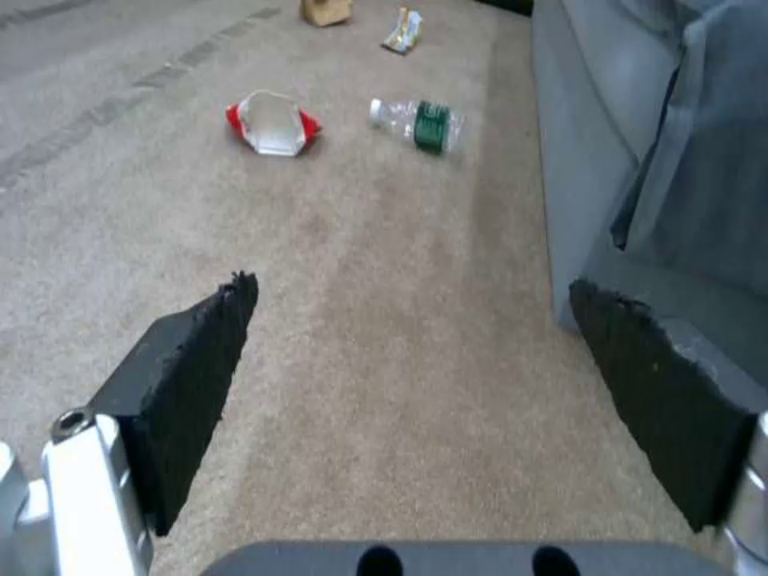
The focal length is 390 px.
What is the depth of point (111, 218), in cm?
48.7
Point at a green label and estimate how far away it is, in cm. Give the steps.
Position in the image: (430, 126)
Endpoints: (415, 124), (445, 130)
Size in the image = √((445 − 415)² + (130 − 124)²) = 31 px
Real size ≈ 5.4 cm
Distance = focal length × real size ÷ size in the image = 390 × 5.4 ÷ 31 = 67.9 cm
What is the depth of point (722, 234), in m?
0.32
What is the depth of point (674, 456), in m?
0.09
